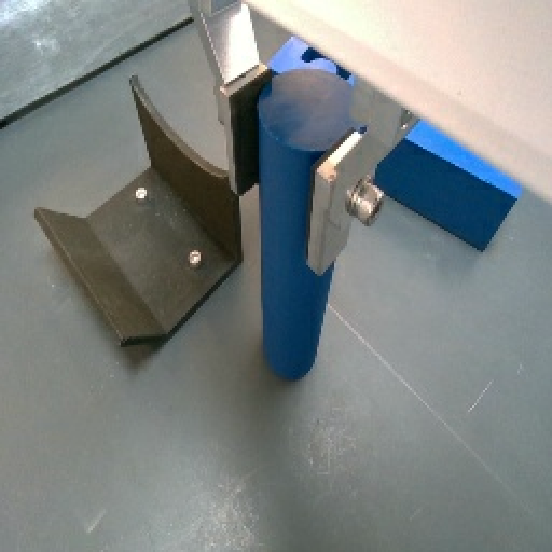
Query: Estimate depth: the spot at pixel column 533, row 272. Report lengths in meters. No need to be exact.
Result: Approx. 0.28 meters
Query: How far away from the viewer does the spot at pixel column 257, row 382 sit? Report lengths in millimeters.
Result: Approx. 236 millimeters
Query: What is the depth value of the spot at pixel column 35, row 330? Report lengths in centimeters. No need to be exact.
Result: Approx. 25 centimeters
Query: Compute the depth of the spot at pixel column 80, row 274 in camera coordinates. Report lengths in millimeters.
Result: Approx. 227 millimeters
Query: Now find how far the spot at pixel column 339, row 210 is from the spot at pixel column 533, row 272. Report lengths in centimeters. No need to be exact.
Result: Approx. 26 centimeters
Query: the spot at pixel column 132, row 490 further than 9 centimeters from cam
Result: Yes
